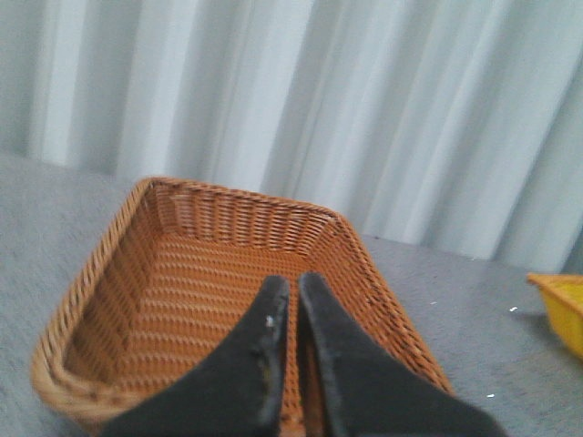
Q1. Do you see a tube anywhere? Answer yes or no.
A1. No

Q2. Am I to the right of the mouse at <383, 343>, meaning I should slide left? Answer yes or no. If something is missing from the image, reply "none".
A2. none

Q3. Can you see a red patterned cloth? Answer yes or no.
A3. No

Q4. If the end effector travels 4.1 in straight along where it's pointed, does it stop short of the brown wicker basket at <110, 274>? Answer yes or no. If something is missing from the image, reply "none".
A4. Yes

